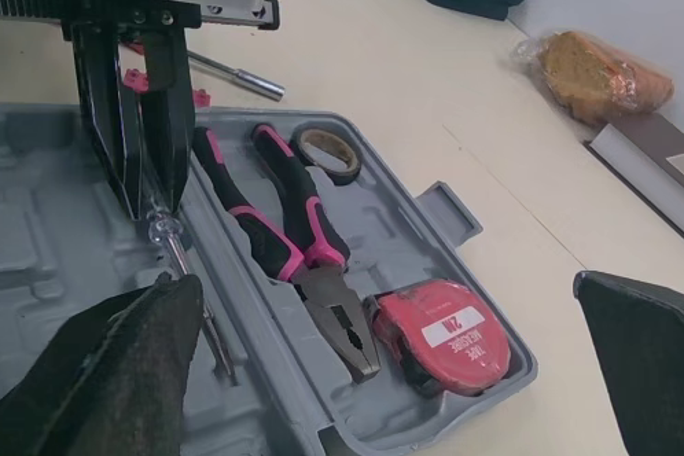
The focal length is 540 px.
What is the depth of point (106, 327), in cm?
7.1
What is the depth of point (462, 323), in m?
0.254
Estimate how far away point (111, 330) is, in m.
0.070
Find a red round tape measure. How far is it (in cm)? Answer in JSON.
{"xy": [447, 342], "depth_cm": 24.2}
